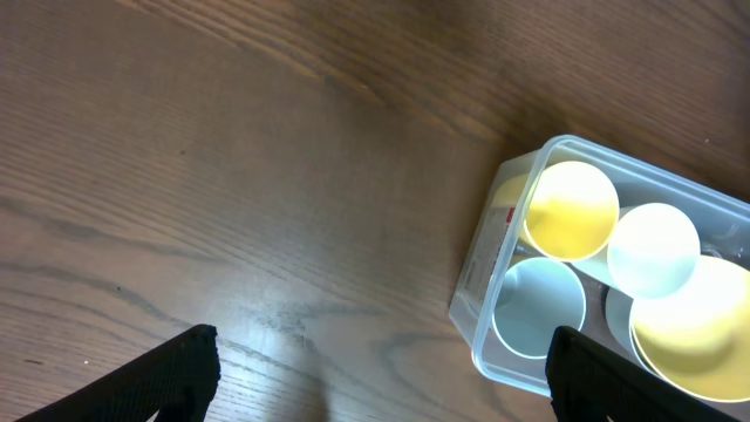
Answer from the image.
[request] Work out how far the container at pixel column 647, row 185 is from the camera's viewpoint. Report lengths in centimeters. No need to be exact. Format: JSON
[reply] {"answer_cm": 30}
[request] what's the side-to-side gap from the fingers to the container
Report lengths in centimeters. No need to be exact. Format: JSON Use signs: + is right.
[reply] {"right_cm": 21}
